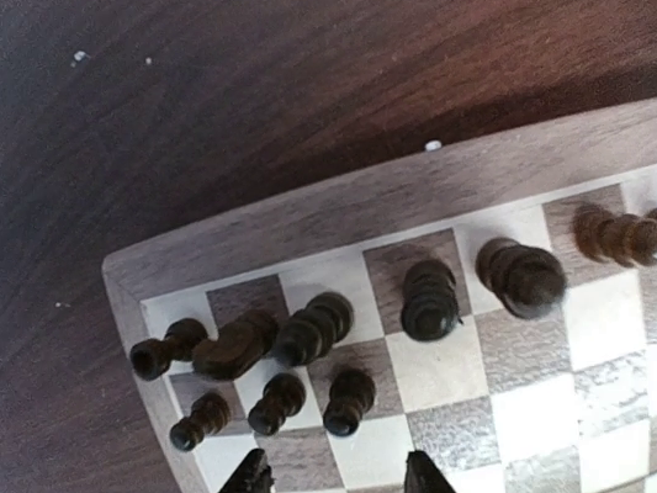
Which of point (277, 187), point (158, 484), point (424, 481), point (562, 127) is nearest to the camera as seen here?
point (424, 481)

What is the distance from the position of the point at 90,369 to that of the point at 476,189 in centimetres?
21.7

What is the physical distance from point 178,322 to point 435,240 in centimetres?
9.9

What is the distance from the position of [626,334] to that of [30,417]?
1.137 ft

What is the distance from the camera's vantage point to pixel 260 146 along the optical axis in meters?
0.17

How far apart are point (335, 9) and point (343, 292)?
117 mm

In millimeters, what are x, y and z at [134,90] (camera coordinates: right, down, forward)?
(-96, -77, 181)

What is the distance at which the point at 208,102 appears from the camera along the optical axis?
17.2 centimetres

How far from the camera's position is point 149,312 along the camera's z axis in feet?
0.52

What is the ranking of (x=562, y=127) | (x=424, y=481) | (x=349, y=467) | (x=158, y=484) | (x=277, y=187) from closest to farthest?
(x=424, y=481), (x=562, y=127), (x=349, y=467), (x=277, y=187), (x=158, y=484)

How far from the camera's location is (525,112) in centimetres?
14.2

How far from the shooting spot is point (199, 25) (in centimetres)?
17.0

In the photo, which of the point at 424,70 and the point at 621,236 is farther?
the point at 424,70

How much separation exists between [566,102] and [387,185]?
82 millimetres

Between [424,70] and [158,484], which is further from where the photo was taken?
[158,484]

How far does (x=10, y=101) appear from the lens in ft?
0.68

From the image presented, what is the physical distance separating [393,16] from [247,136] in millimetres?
79

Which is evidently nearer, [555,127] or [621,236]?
[621,236]

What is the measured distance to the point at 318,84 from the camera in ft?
0.53

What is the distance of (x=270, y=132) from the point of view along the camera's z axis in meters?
0.17

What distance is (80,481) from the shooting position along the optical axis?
219 millimetres

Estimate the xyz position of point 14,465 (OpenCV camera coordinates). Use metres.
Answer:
(-0.262, 0.179, 0.242)

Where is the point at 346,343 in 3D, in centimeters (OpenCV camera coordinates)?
(0.6, 3.3, 14.0)
